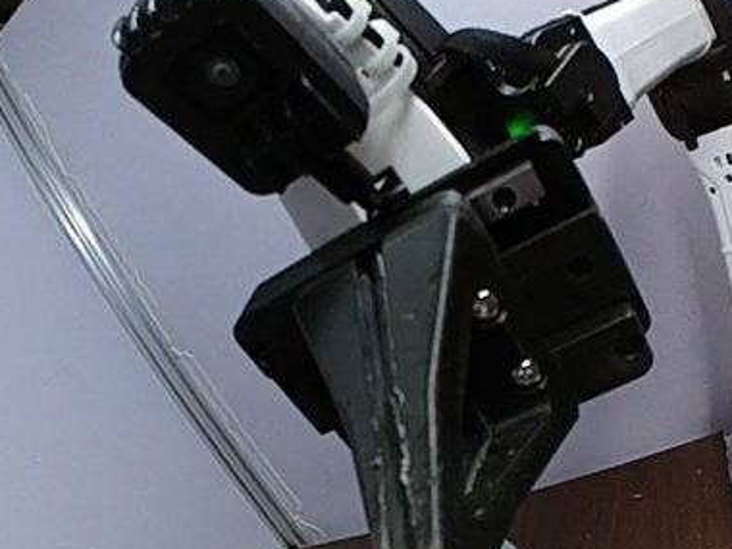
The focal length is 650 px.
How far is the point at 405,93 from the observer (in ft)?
0.534

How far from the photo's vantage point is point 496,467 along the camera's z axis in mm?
130

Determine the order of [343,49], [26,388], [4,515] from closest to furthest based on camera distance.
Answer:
[343,49] < [4,515] < [26,388]

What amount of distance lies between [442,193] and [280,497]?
928 millimetres

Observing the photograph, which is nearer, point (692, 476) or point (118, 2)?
point (692, 476)

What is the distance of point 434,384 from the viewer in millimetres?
117

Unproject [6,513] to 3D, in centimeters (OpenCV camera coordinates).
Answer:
(-43.7, 27.8, 66.3)

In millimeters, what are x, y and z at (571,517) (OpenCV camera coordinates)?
(229, 266, 659)

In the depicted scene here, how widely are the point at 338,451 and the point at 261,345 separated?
783mm

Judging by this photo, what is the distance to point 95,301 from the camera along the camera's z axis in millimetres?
916

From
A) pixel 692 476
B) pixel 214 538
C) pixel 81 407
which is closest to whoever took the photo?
pixel 692 476

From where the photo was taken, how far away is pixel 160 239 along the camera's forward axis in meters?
0.885

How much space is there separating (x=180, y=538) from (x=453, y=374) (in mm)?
858

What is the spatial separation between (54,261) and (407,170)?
85.9 cm

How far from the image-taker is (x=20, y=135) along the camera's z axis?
35.01 inches

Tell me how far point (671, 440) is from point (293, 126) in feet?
2.292

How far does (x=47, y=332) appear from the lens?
32.52 inches

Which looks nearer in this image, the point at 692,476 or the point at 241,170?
the point at 241,170

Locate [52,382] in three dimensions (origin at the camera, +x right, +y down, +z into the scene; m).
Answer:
(-0.424, 0.138, 0.798)

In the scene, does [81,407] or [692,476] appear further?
[81,407]

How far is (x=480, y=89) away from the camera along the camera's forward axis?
249 millimetres

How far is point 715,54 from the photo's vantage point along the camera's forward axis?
38.9cm

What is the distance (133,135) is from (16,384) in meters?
0.366
